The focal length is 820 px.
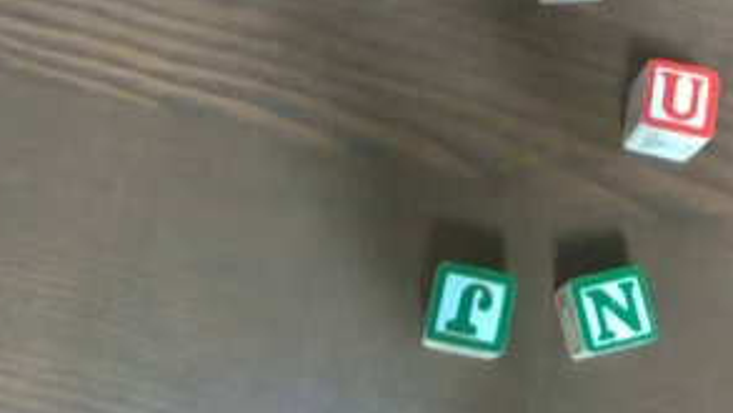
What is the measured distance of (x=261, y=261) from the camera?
341mm

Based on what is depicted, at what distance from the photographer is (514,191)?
0.344m

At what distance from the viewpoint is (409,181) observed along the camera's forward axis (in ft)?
1.139

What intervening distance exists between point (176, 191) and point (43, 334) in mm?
75

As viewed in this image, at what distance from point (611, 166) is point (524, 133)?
1.60 inches

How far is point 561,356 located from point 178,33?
0.214 meters

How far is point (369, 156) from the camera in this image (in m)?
0.351

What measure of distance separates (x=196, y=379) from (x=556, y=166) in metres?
0.172

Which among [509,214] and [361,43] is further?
[361,43]

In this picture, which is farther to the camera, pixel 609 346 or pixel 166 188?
pixel 166 188

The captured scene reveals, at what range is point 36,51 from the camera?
0.369 meters

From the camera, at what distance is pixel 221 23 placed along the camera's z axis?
370mm

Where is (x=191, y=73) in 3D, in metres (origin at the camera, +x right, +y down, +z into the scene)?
(-0.073, -0.057, 0.364)

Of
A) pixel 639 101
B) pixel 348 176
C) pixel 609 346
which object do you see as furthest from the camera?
pixel 348 176

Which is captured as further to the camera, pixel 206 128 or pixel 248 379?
pixel 206 128

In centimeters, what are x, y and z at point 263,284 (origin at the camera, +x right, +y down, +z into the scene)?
(-4.0, 3.2, 33.8)

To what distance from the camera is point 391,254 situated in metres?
0.339

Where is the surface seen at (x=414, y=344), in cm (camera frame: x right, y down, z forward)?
(2.0, 5.6, 32.9)

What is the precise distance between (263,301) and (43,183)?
0.103 metres

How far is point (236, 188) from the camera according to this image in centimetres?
35.0

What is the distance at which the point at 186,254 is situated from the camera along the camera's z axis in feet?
1.125

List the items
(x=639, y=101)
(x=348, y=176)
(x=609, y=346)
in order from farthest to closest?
(x=348, y=176), (x=639, y=101), (x=609, y=346)
